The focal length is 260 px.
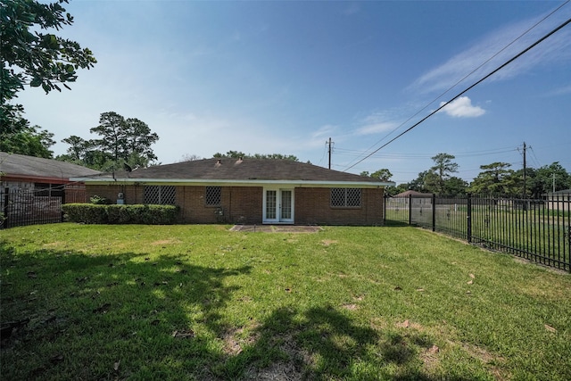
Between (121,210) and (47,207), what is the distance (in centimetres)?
386

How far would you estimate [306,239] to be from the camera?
8797mm

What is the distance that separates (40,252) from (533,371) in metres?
9.19

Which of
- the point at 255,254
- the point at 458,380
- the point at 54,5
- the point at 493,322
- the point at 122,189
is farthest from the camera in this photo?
the point at 122,189

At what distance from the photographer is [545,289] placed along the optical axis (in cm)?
446

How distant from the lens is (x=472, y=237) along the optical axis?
866 centimetres

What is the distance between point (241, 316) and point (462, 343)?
2.56 metres

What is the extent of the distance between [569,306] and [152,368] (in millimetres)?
5598

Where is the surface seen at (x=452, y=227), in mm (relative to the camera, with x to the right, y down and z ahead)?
(6550, 1432, 10039)

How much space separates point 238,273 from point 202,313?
165cm

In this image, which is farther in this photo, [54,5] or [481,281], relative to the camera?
[481,281]

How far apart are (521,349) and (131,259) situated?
682cm

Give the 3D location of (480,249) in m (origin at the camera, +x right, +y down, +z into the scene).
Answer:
(5.77, 1.74, 7.59)

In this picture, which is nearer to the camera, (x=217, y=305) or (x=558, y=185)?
(x=217, y=305)

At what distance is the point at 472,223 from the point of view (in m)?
8.70

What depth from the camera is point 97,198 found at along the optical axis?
43.1 ft

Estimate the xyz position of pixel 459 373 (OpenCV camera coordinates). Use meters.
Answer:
(1.59, 1.67, 2.34)

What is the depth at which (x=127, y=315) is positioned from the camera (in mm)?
3242

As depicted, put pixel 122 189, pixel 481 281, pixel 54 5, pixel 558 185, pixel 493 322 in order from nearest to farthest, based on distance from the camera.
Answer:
pixel 493 322
pixel 54 5
pixel 481 281
pixel 122 189
pixel 558 185

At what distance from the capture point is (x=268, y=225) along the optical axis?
511 inches

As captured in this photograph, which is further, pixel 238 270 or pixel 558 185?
pixel 558 185

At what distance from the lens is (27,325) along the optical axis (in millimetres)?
2945

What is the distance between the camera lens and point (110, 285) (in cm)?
423
